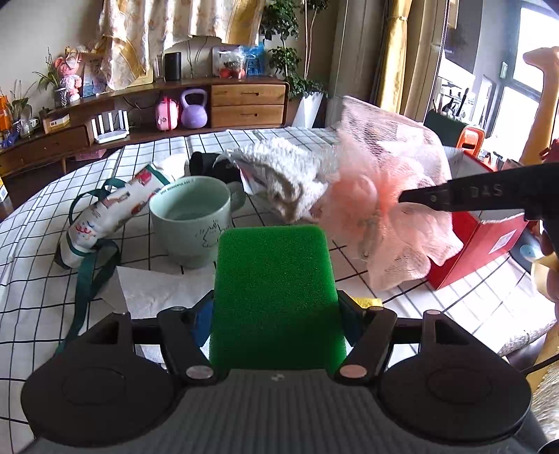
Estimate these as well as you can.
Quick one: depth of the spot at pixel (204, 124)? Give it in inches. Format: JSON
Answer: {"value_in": 63.1}
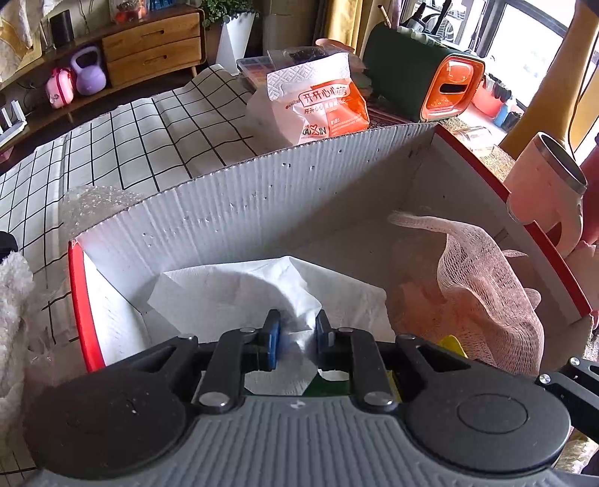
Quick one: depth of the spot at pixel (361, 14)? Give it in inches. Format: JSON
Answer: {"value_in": 42.6}
